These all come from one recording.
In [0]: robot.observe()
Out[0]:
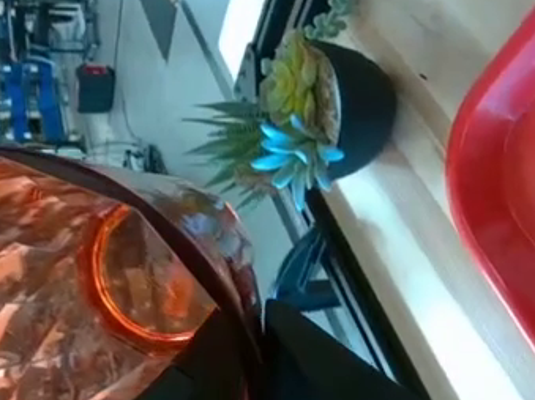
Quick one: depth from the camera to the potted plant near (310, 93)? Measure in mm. 341
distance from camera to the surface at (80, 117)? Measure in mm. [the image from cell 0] 5060
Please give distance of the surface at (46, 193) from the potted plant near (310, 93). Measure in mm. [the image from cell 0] 237
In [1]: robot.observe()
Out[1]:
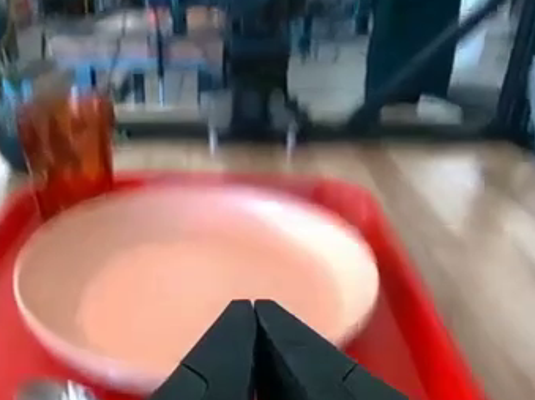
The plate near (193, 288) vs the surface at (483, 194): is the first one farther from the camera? No.
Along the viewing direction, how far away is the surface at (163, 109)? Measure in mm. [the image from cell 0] 3631
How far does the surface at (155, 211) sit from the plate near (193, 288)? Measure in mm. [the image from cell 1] 103
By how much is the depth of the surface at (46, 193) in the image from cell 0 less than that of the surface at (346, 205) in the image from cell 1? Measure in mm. 390
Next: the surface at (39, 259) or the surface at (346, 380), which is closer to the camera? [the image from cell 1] surface at (346, 380)
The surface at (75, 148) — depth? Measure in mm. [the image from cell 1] 440
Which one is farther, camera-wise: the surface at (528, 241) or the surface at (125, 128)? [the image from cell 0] surface at (125, 128)
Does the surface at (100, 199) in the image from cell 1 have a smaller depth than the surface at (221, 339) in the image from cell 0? No.
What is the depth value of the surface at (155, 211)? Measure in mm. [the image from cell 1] 452
